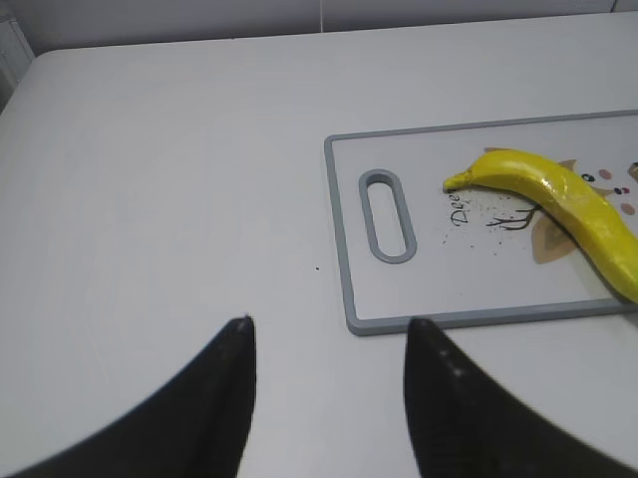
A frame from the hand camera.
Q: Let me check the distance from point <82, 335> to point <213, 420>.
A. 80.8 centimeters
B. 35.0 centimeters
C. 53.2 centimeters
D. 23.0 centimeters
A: B
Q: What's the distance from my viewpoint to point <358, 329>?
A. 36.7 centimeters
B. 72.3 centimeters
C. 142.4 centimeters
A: A
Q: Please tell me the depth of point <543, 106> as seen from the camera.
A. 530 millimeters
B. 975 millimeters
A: A
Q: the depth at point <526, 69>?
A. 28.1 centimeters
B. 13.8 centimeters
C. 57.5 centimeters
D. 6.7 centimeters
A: C
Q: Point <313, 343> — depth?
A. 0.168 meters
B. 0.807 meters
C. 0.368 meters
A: C
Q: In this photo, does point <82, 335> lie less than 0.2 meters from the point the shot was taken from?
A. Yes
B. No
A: B
